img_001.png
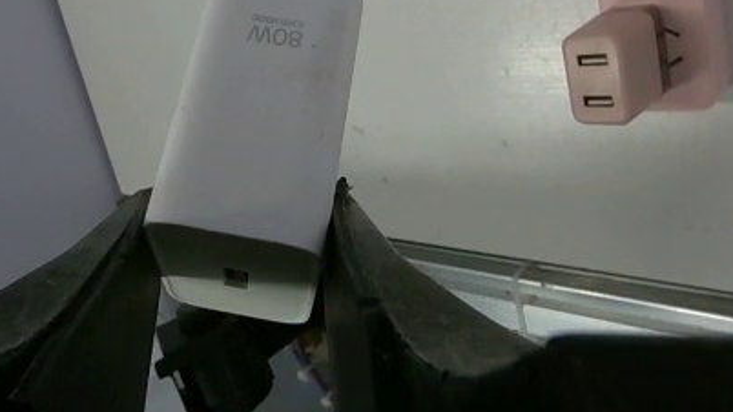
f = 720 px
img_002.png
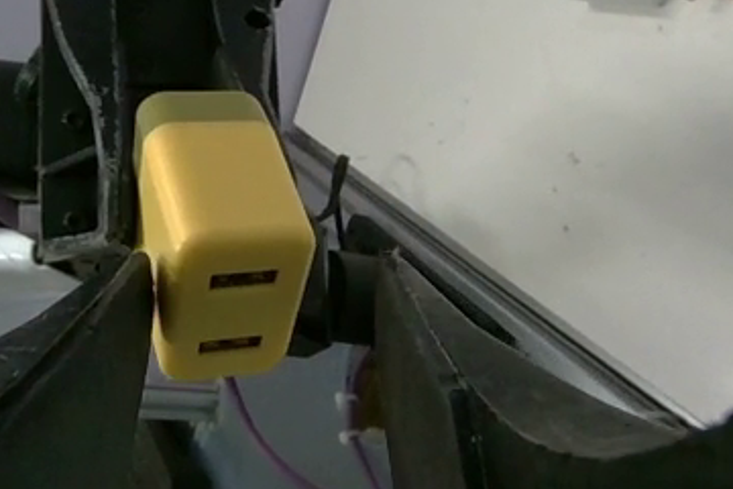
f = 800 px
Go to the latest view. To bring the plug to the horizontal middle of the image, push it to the right.
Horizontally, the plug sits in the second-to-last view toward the right.
